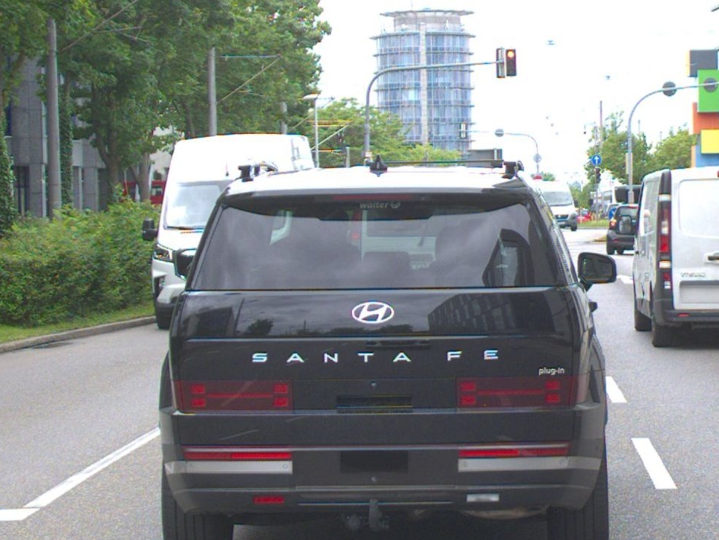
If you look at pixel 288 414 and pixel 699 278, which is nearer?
pixel 288 414

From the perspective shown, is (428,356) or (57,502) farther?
(57,502)

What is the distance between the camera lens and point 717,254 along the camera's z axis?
26207 millimetres

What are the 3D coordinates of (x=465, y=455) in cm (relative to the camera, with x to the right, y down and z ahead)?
(40, 70, 961)

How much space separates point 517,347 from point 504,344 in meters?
0.07

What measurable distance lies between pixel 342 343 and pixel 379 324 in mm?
169

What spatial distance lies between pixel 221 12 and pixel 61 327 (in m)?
41.5

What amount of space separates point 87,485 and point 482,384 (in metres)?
5.95

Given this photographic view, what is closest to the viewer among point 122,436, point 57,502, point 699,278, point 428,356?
point 428,356

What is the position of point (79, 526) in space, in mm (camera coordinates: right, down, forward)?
(-1405, 1279, 12886)

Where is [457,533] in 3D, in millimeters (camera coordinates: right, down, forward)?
(394, 1048, 10197)

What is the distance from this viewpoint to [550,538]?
10.4 m

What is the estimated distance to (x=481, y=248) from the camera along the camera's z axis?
31.9 ft

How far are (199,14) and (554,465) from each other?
63.5 m

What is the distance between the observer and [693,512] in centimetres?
1277

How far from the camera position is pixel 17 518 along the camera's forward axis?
13317 millimetres

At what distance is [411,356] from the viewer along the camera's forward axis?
958cm

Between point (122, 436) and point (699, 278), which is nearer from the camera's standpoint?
point (122, 436)

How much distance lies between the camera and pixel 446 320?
31.4 feet

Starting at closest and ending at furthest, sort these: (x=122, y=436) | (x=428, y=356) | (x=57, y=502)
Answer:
(x=428, y=356)
(x=57, y=502)
(x=122, y=436)

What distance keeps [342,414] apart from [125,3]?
5816 centimetres

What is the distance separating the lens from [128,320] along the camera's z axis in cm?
3664

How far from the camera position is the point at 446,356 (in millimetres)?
9577
